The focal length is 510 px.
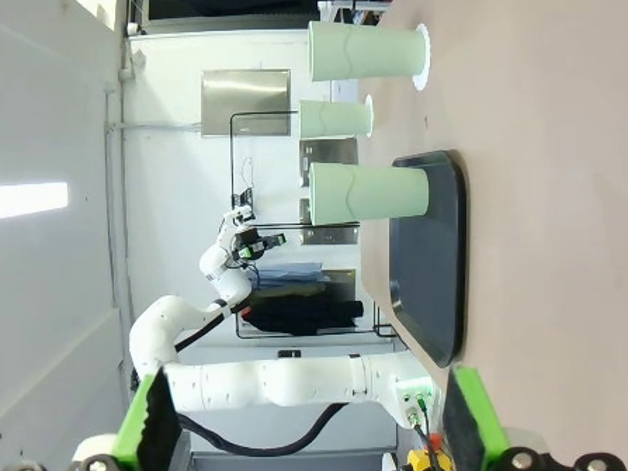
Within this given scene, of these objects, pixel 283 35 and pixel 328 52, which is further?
pixel 283 35

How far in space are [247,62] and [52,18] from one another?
182.3cm

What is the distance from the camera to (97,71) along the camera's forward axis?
366.6cm

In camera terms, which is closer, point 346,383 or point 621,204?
point 621,204

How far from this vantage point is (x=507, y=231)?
443mm

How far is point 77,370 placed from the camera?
132.95 inches

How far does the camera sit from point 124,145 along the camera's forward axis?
4.27 meters

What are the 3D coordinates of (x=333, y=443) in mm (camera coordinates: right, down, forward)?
(193, 1979, 4585)

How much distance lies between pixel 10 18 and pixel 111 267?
2.44 metres

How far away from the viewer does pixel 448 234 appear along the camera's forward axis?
0.59m

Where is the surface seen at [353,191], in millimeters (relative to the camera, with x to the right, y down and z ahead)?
(51, -57, 660)

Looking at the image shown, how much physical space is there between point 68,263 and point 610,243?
11.795 feet

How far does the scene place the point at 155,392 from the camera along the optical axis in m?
0.12

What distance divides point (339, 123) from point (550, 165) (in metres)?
0.75

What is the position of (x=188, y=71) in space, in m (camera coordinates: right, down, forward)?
(-1.090, -1.441, 4.219)

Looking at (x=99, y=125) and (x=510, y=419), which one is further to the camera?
(x=99, y=125)

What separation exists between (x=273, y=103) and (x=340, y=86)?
59.4 cm

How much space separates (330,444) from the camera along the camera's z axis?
4.58 m

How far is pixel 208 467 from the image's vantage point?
4818mm

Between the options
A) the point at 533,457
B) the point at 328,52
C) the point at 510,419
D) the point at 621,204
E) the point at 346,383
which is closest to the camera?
the point at 533,457

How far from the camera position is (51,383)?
2940 millimetres

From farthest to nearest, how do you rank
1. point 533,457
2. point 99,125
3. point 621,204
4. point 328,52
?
point 99,125 → point 328,52 → point 621,204 → point 533,457

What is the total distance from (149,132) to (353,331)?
251.7cm
